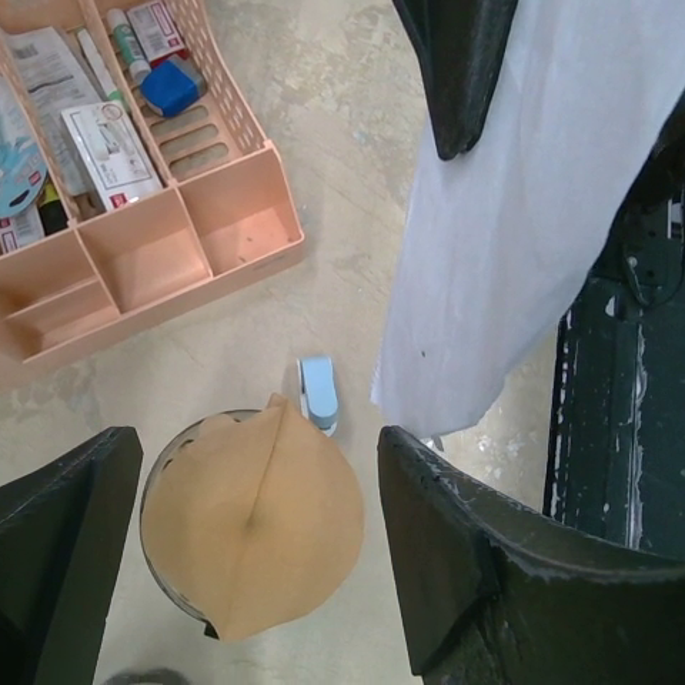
remaining stroke from the fingertips to the organiser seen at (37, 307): 228 mm
lateral gap from the gripper to the organiser: left 179 mm
